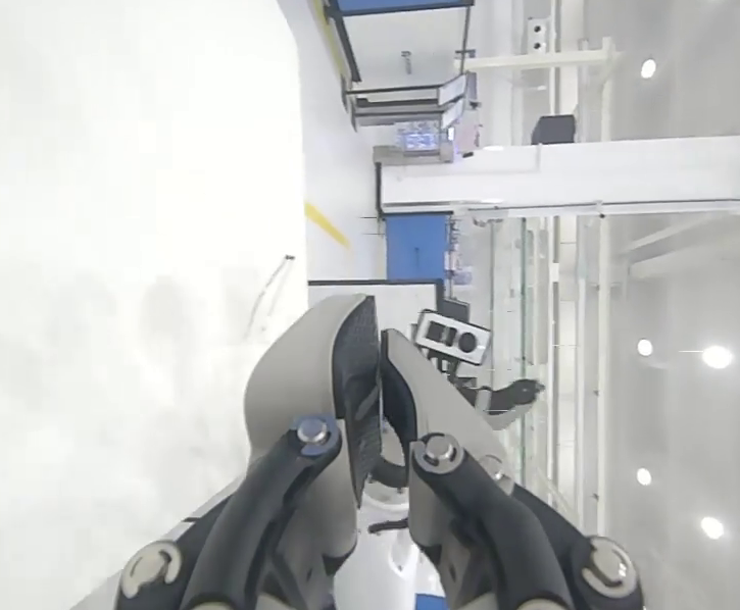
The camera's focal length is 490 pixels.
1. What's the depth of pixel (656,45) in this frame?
4.08 metres.
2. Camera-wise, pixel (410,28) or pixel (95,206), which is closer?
Pixel (95,206).
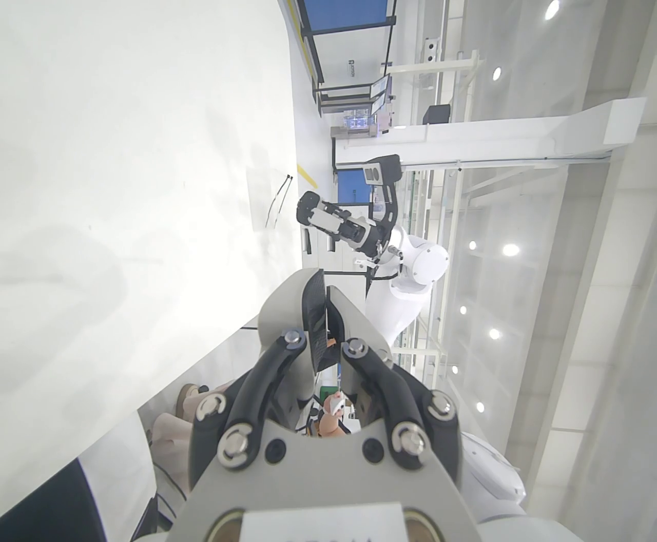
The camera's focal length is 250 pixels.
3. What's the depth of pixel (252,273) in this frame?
0.37 metres.
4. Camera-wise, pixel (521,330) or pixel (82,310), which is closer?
Pixel (82,310).
